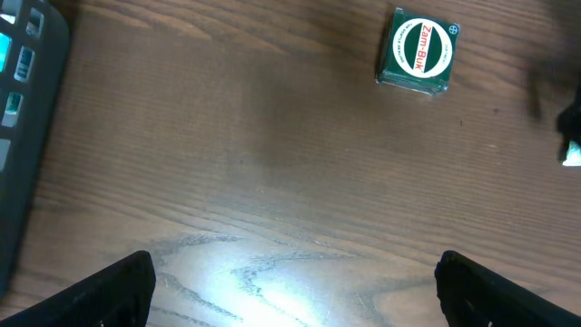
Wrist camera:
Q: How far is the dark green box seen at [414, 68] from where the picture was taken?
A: That's 26.5 centimetres.
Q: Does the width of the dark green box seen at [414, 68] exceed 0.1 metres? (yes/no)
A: no
